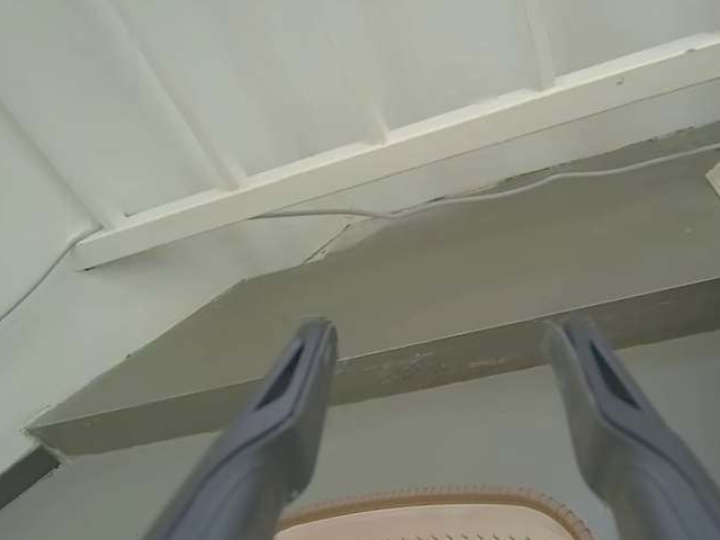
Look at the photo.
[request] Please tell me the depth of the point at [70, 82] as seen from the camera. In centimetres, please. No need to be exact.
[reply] 76 centimetres
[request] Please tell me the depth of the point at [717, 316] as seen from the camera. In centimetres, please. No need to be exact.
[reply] 54 centimetres
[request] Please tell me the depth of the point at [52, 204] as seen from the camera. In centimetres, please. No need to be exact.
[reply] 78 centimetres
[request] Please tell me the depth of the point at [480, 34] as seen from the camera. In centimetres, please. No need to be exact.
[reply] 79 centimetres
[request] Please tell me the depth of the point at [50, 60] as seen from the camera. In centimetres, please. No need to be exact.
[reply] 74 centimetres
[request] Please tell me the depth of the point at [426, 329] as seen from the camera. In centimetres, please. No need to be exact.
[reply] 65 centimetres
